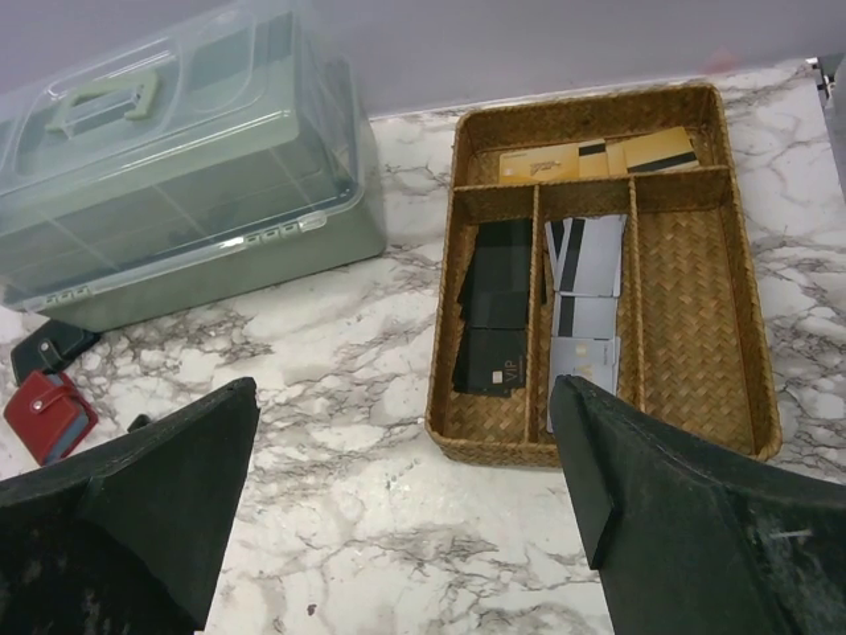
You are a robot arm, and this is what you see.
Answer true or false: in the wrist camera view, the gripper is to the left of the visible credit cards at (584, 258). true
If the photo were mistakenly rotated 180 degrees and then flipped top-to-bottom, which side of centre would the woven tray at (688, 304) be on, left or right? left
